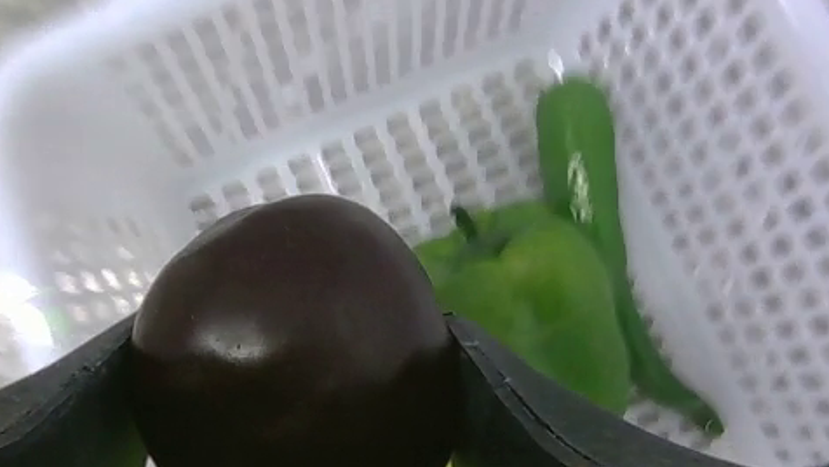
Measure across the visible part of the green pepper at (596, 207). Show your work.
Actual span ≈ 14.0 cm
Edge pixels: (554, 86), (667, 407)
Apparent span = √((667 - 554)² + (407 - 86)²) = 340 px
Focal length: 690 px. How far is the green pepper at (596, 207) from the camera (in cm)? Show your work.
Depth = focal length · actual span / apparent span = 690 · 14.0 / 340 = 28.4 cm
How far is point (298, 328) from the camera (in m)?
0.111
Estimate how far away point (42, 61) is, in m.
0.214
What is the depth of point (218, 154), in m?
0.301
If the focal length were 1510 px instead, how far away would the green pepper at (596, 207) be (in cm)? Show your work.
Depth = focal length · actual span / apparent span = 1510 · 14.0 / 340 = 62.2 cm
